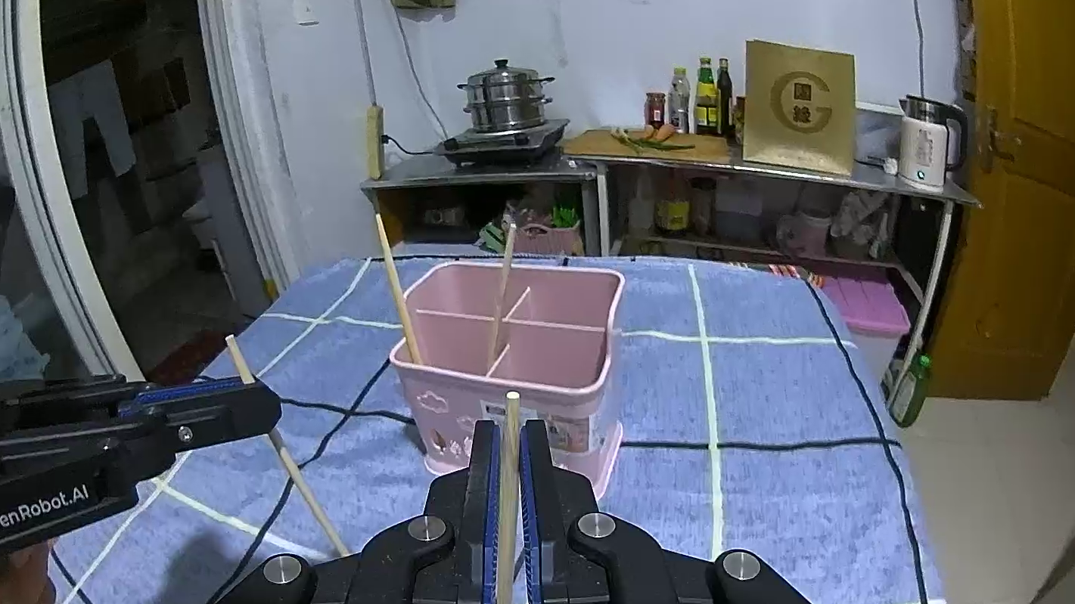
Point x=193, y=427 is 8.0 inches above the table.
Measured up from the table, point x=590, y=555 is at 8.1 inches.
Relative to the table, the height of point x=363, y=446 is 0.0 inches.
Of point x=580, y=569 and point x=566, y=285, point x=580, y=569 is higher.
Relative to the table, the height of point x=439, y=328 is 4.2 inches.
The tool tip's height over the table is 7.2 inches.
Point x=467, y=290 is 4.5 inches above the table.
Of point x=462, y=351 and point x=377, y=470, point x=377, y=470 is lower.
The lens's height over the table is 11.1 inches.
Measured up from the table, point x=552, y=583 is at 8.2 inches.
